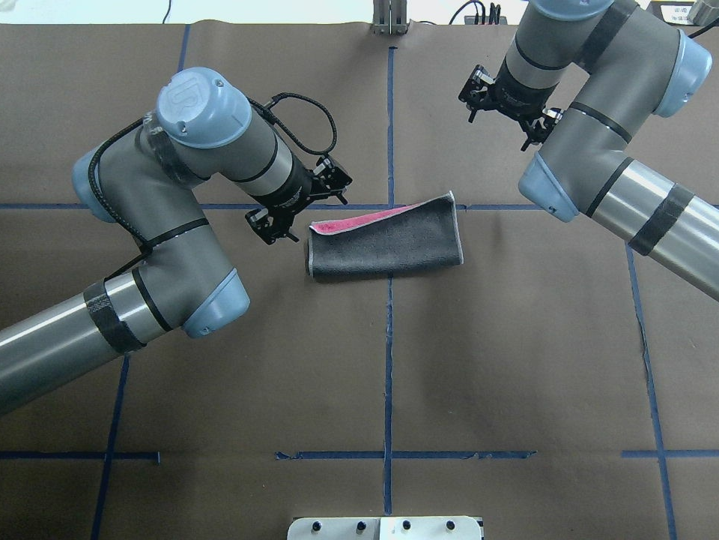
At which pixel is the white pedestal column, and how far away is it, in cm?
(382, 527), 68.6 cm
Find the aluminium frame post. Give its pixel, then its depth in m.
(389, 16), 0.992 m
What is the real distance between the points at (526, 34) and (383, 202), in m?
0.391
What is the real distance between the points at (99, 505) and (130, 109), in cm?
67.3
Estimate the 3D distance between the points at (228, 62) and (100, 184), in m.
0.573
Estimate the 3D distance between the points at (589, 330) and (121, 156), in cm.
68.1
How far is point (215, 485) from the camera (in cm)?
73.7
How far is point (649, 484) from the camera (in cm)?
74.3
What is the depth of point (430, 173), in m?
0.925
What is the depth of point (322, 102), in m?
0.977
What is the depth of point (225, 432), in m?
0.763
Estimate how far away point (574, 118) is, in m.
0.546
